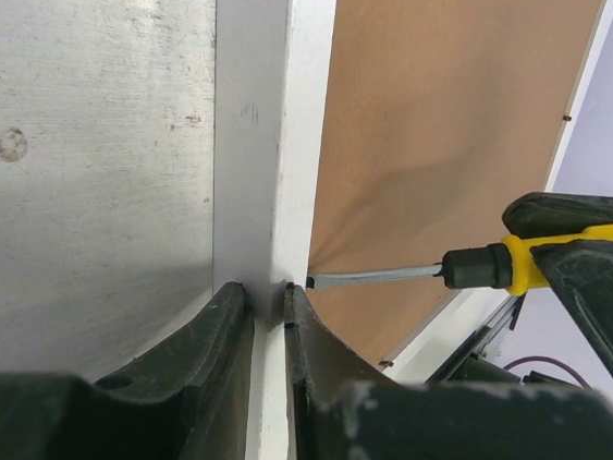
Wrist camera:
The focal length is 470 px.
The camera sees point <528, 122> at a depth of 36.1 centimetres.
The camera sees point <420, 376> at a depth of 41.8 centimetres.
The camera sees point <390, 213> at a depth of 22.1 centimetres.
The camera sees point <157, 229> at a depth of 12.9 centimetres.
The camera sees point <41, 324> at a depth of 10.9 centimetres.
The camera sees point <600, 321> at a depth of 14.7 centimetres.
